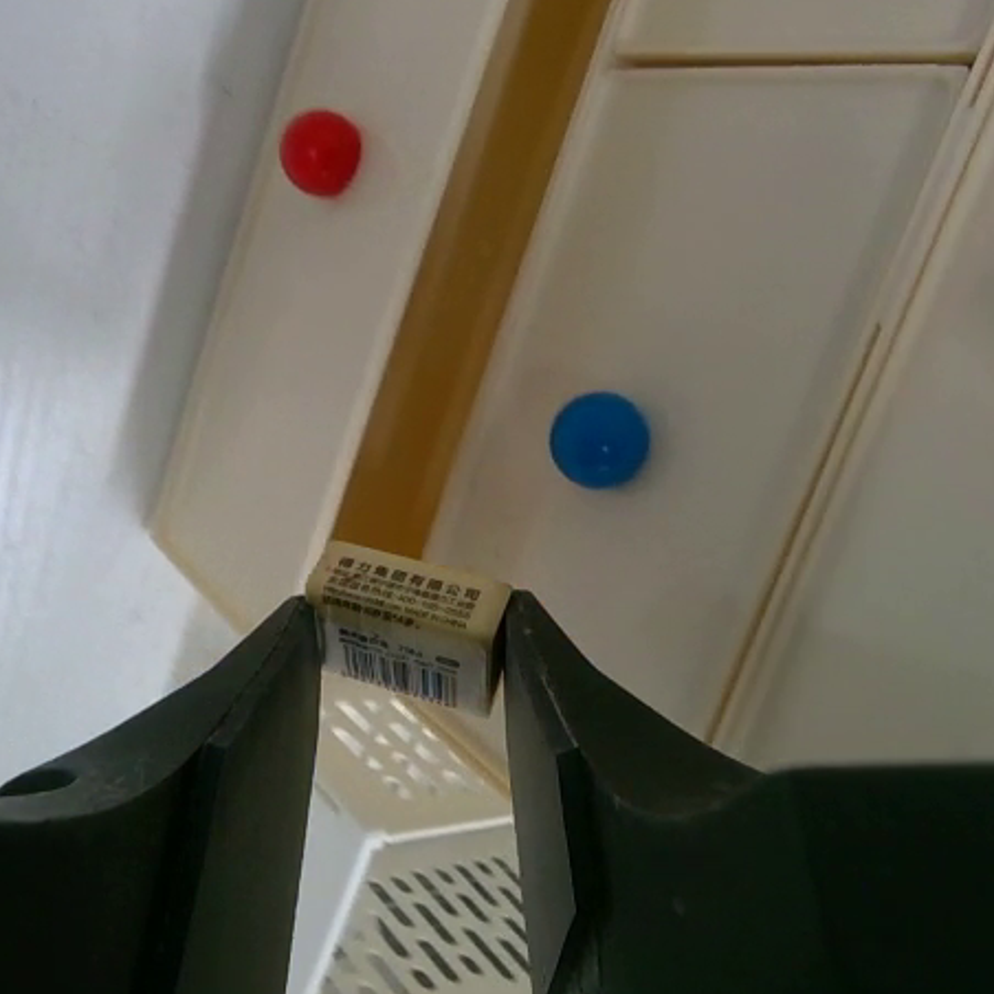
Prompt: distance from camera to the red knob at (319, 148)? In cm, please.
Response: 19.2 centimeters

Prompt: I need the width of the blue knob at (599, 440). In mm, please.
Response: 19 millimeters

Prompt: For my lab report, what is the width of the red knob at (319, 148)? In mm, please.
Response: 18 millimeters

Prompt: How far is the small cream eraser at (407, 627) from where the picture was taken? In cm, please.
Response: 13.2 centimeters

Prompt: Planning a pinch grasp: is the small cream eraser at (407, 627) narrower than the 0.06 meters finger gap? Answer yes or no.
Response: yes

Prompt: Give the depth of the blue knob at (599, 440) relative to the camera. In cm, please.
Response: 16.5 centimeters

